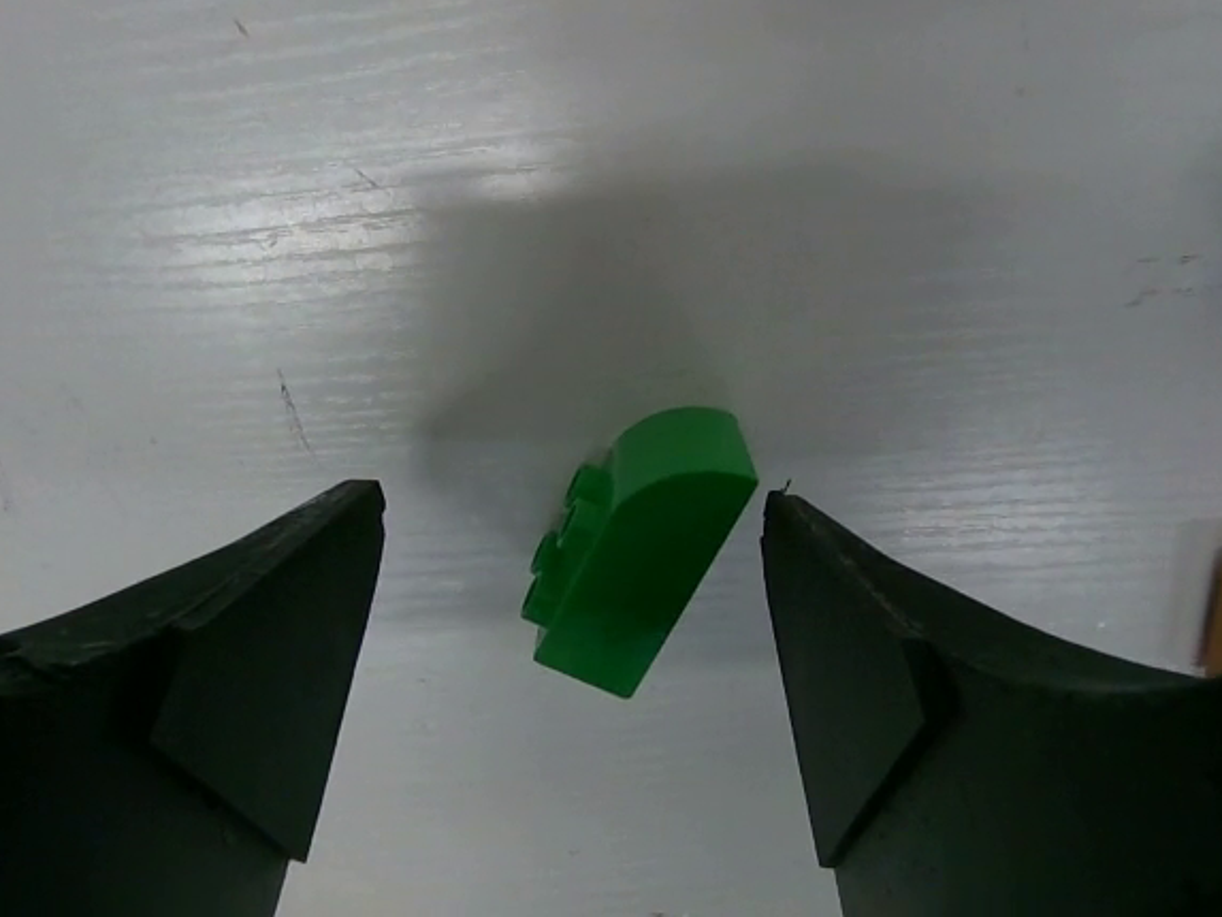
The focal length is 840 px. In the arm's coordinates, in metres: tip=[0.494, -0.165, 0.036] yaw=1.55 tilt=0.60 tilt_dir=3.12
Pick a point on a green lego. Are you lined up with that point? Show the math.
Green lego: pixel (645, 544)
Spot straight below the gripper: (567, 506)
Error right in the image ≈ 0.013 m
Error up in the image ≈ -0.002 m
Image right, in the arm's axes = (cos(yaw), sin(yaw)) = (cos(1.55), sin(1.55)) = (0.021, 1.000)
Image up, in the arm's axes = (-sin(yaw), cos(yaw)) = (-1.000, 0.021)
Move = error right × image right + error up × image up = 0.013 × (0.021, 1.000) + (-0.002) × (-1.000, 0.021) = (0.002, 0.013) m
Target = tip + move = (0.494, -0.165) + (0.002, 0.013) = (0.496, -0.152) m
Distance to move = √(0.002² + 0.013²) = 0.013 m
Lined up (within 0.02 m)? 0.013 < 0.02, so yes
